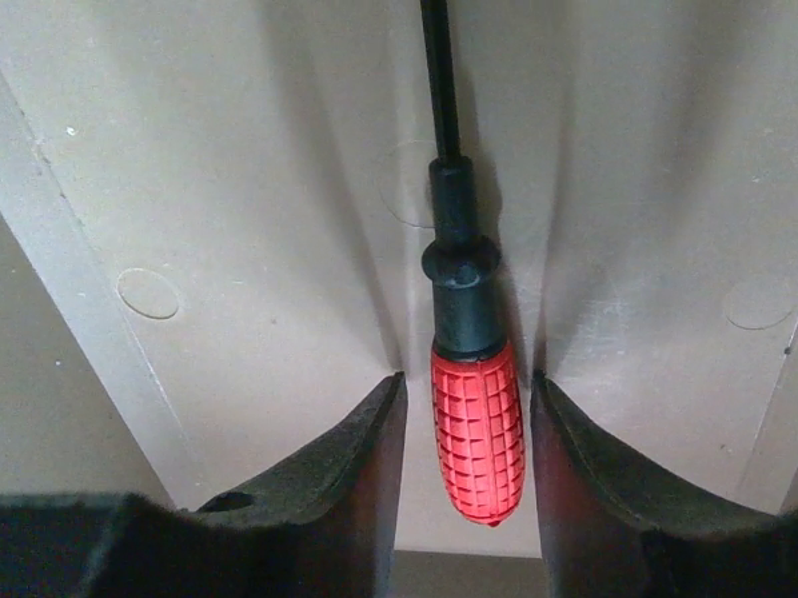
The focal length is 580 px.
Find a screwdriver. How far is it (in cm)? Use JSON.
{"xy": [479, 433], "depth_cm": 13.8}
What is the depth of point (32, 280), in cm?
13.2
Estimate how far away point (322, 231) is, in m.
0.129
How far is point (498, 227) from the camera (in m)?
0.125
